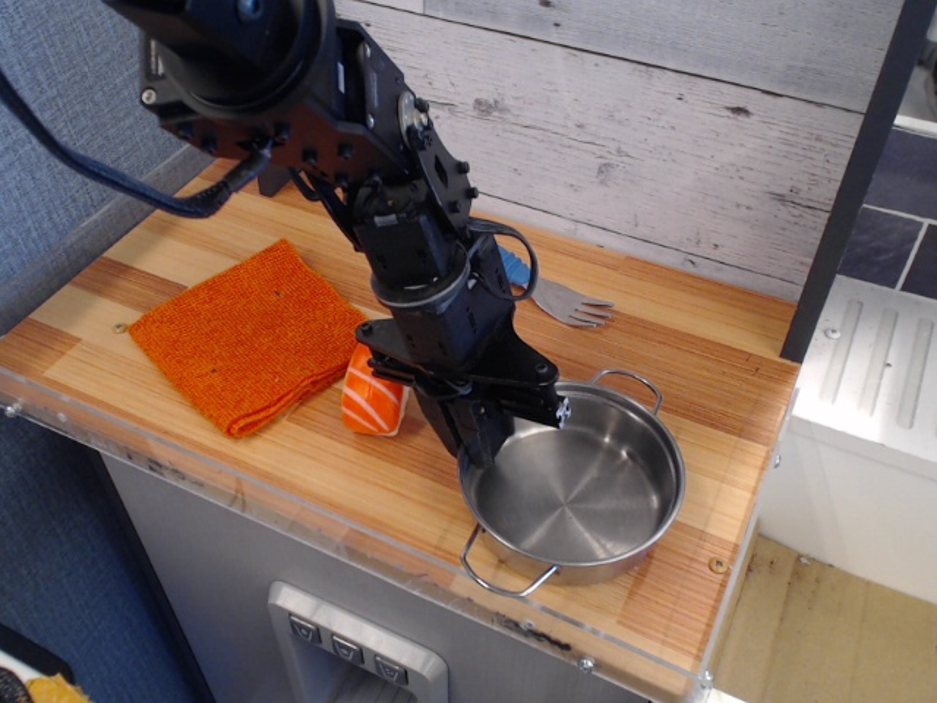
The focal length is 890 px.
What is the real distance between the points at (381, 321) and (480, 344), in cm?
5.6
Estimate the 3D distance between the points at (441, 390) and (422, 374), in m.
0.01
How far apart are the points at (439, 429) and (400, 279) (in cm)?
9.2
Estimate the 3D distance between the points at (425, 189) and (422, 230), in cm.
1.6
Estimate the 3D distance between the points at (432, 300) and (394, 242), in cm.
2.7
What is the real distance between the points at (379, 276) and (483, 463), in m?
0.11
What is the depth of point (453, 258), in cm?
34.9
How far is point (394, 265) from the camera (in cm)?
33.8
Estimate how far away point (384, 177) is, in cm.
34.1
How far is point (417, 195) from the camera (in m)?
0.33
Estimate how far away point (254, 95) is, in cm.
22.8
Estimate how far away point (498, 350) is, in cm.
37.2
